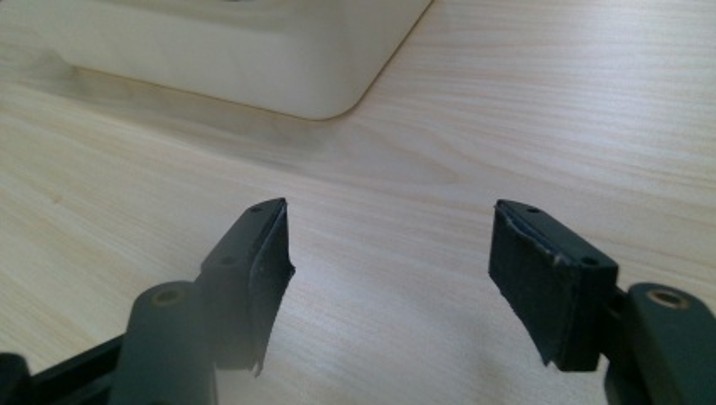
Input: How far off is the box at (279, 58) from whoever took this picture?
Output: about 17.8 cm
Input: Along the viewing direction, how far away is the spot at (129, 118)?
Output: about 24.7 cm
Input: Compute the depth of the spot at (29, 188) in camera coordinates.
Output: about 22.0 cm
Input: How far is the spot at (129, 118) from the box at (279, 58)?
Output: about 13.6 cm
